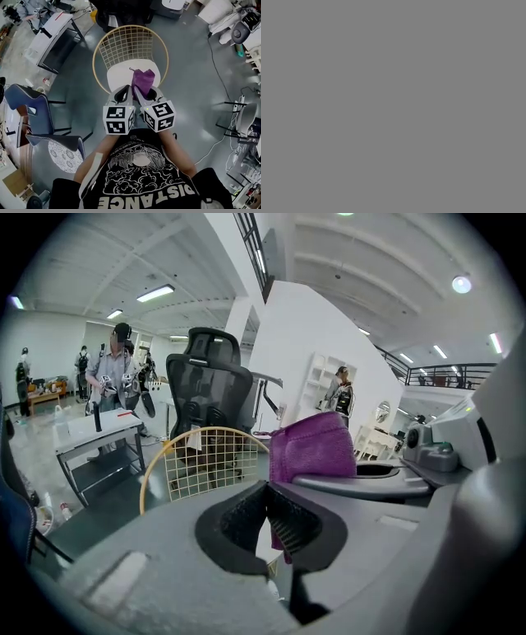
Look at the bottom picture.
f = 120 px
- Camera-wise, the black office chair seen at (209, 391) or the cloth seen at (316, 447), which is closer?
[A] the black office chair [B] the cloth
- [B]
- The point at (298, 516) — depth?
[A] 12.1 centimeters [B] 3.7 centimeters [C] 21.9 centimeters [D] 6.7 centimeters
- [D]
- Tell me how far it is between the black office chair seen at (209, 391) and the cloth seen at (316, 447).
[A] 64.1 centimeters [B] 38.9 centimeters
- [A]
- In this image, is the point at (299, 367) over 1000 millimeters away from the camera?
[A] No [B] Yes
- [B]
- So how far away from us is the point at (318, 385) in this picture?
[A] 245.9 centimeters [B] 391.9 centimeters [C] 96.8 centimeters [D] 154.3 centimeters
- [A]
